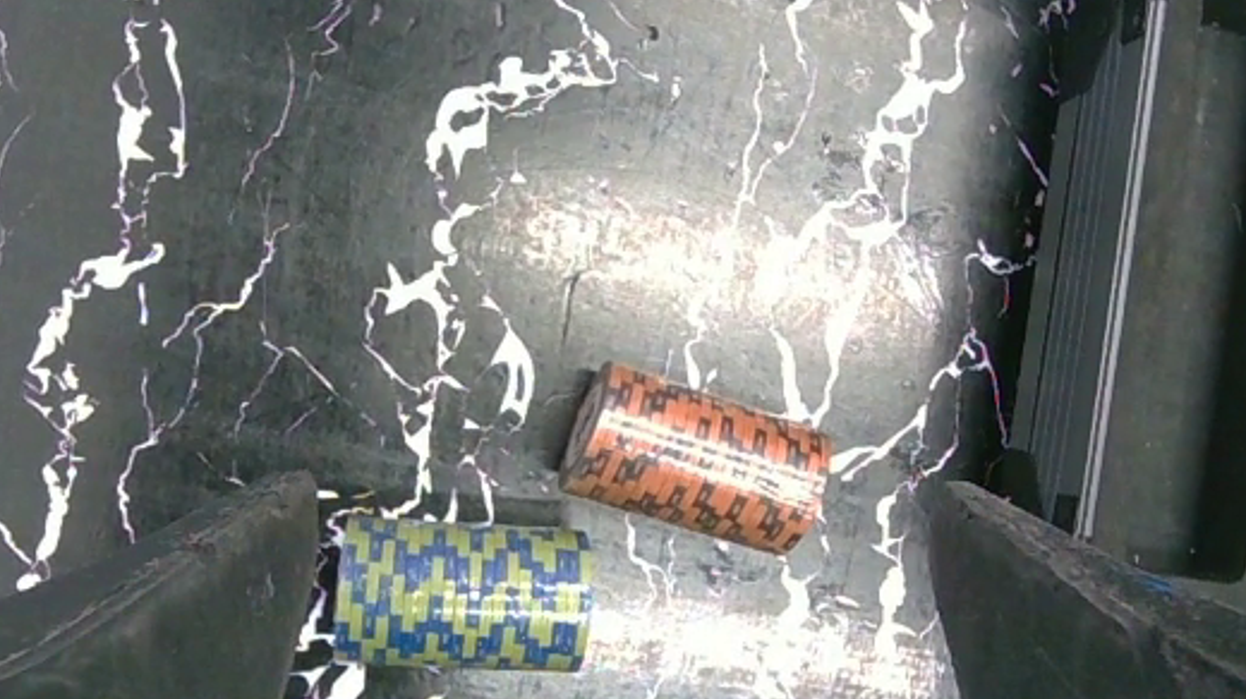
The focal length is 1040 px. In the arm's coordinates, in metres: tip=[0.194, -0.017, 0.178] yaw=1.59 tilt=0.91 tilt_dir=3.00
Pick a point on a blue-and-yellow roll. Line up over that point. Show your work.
Blue-and-yellow roll: pixel (461, 594)
Spot straight below the gripper: (512, 442)
Offset right in the picture ≈ -0.017 m
Offset up in the picture ≈ -0.038 m
Picture right, in the arm's axes = (cos(yaw), sin(yaw)) = (cos(1.59), sin(1.59)) = (-0.019, 1.000)
Picture up, in the arm's axes = (-sin(yaw), cos(yaw)) = (-1.000, -0.019)
Move = offset right × picture right + offset up × picture up = -0.017 × (-0.019, 1.000) + (-0.038) × (-1.000, -0.019) = (0.038, -0.016) m
New position = tip + move = (0.194, -0.017) + (0.038, -0.016) = (0.232, -0.033) m
Length of the move = √(0.038² + (-0.016)²) = 0.041 m
Lined up to begin with (within 0.02 m)? 0.041 ≥ 0.02, so no
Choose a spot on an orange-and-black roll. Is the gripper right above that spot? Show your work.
Orange-and-black roll: pixel (679, 456)
Spot straight below the gripper: (512, 442)
Offset right in the picture ≈ 0.041 m
Offset up in the picture ≈ -0.002 m
Picture right, in the arm's axes = (cos(yaw), sin(yaw)) = (cos(1.59), sin(1.59)) = (-0.019, 1.000)
Picture up, in the arm's axes = (-sin(yaw), cos(yaw)) = (-1.000, -0.019)
Move = offset right × picture right + offset up × picture up = 0.041 × (-0.019, 1.000) + (-0.002) × (-1.000, -0.019) = (0.001, 0.041) m
New position = tip + move = (0.194, -0.017) + (0.001, 0.041) = (0.195, 0.024) m
Length of the move = √(0.001² + 0.041²) = 0.041 m
Lined up (within 0.02 m)? 0.041 ≥ 0.02, so no
